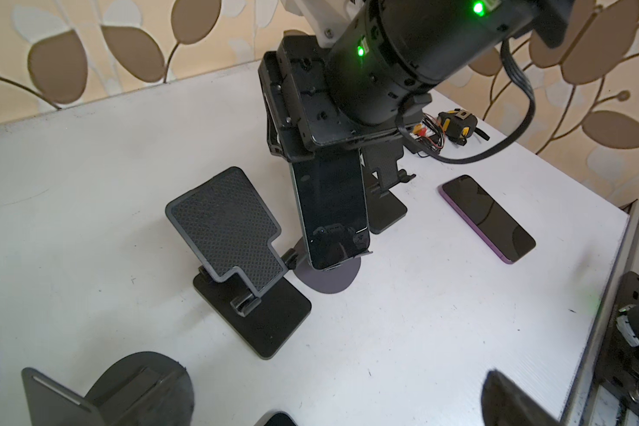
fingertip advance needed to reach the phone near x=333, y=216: 189mm.
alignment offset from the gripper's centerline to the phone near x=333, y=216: Left by 2mm, down by 31mm.
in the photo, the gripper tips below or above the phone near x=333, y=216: Below.
